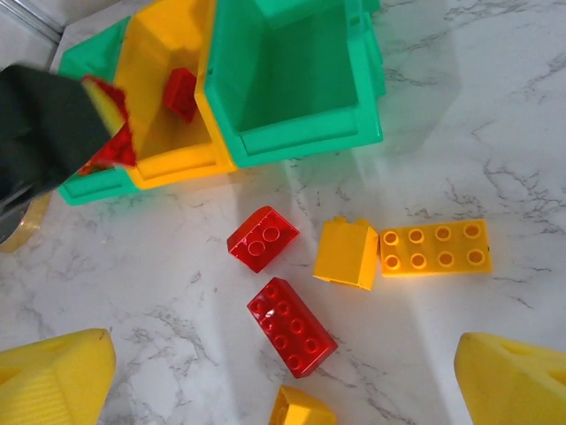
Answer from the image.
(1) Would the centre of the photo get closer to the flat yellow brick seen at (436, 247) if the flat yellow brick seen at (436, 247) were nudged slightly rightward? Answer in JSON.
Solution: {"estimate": "no"}
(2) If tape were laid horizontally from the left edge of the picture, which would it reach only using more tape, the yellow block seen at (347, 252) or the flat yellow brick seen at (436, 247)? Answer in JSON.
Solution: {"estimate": "the flat yellow brick"}
